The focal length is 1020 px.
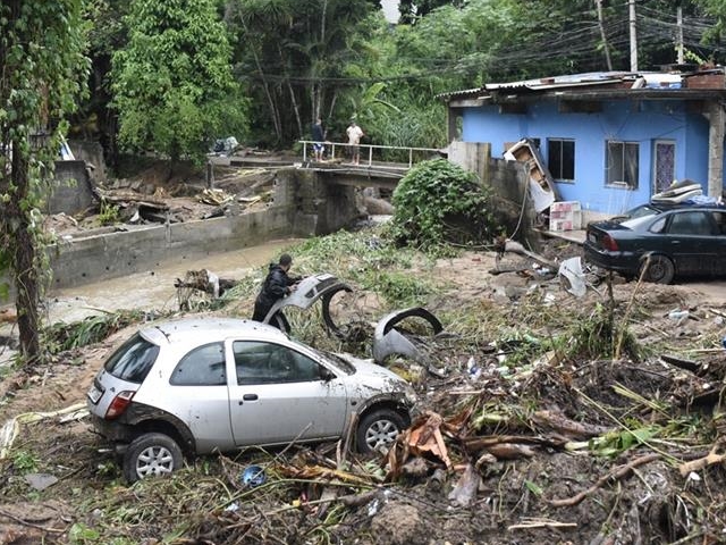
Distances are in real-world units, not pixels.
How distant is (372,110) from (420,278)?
890 inches

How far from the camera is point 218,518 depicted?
791 cm

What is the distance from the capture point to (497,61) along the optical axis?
1415 inches

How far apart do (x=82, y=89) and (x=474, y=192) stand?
1171 centimetres

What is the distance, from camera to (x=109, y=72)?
39.0 meters

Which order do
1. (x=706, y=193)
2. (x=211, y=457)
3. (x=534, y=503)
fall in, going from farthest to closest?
(x=706, y=193) > (x=211, y=457) > (x=534, y=503)

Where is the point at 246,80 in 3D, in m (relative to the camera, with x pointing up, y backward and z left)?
(7.57, -40.12, 4.58)

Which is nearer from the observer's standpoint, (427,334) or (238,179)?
(427,334)

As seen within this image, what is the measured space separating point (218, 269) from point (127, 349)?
20938 mm

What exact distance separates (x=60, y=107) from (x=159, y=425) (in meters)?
5.85

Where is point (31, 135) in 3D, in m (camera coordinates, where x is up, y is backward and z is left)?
(1.80, -13.40, 4.37)

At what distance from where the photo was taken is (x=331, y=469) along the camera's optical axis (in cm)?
879

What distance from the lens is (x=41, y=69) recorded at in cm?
1285

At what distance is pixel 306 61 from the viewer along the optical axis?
3942 cm

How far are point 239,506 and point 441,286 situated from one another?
35.1 ft

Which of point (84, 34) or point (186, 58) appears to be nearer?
point (84, 34)

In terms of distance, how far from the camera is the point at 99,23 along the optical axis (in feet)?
129

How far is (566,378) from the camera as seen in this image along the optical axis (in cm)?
935

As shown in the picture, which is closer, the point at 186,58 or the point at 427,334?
the point at 427,334

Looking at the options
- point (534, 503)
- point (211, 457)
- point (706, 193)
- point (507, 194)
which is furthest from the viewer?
point (507, 194)

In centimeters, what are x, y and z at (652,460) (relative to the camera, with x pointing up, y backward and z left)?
(-146, -796, -226)

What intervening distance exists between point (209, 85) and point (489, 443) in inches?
1172

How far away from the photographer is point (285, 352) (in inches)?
388
